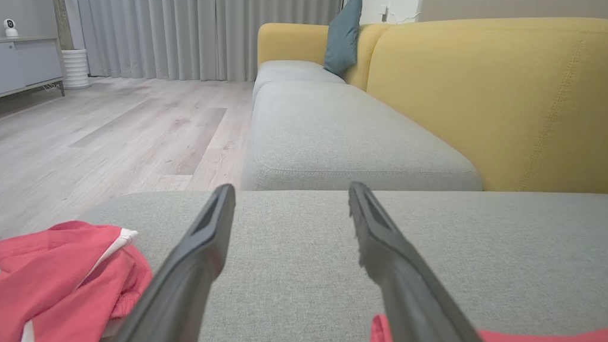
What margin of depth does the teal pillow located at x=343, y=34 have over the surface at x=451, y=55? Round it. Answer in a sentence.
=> It's 92 centimeters farther away.
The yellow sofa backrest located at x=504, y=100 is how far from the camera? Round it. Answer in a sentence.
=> I'd say 69 centimeters.
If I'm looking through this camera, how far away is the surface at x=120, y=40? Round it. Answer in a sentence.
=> The camera is 332 centimeters from the surface at x=120, y=40.
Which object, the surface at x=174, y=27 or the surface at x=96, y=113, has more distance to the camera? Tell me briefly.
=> Farther: the surface at x=174, y=27
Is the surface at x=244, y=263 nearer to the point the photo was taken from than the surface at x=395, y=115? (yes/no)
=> yes
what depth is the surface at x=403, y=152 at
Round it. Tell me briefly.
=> Roughly 71 centimeters from the viewpoint.
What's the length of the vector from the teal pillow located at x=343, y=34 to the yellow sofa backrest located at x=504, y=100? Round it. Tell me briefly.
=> Roughly 134 centimeters.
